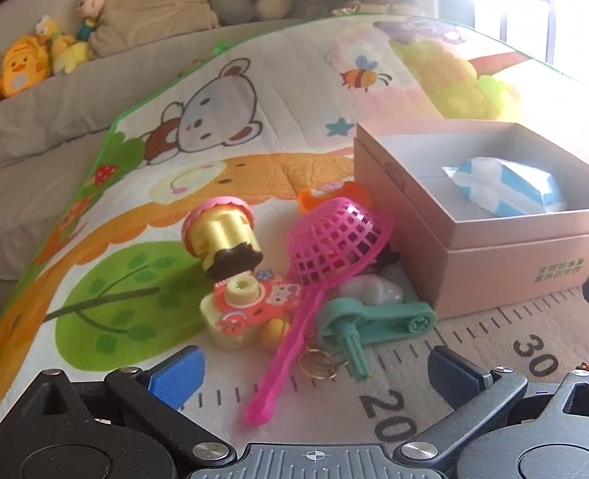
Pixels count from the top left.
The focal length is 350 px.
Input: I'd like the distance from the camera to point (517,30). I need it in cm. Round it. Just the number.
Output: 229
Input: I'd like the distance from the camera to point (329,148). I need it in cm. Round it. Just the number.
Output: 49
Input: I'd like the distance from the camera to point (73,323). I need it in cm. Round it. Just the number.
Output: 22
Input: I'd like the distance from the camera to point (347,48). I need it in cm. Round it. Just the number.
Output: 56
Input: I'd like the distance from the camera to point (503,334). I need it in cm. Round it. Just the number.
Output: 18
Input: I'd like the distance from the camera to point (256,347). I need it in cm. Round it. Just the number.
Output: 20
